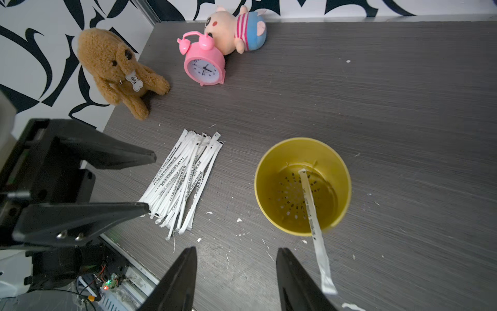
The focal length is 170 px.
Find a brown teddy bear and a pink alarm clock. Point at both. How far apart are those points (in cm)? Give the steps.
Brown teddy bear: pixel (125, 79), depth ~ 47.4 cm
Pink alarm clock: pixel (204, 58), depth ~ 42.2 cm
Difference across the image ~ 22.8 cm
Depth difference = 47.4 - 42.2 = 5.2 cm
Distance = sqrt(difference across the image**2 + depth difference**2) = sqrt(22.8**2 + 5.2**2) = 23.4 cm
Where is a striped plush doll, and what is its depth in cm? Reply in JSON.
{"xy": [239, 33], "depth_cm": 43.9}
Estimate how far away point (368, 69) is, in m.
0.383
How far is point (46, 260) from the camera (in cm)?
35.6
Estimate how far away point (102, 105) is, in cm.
65.4
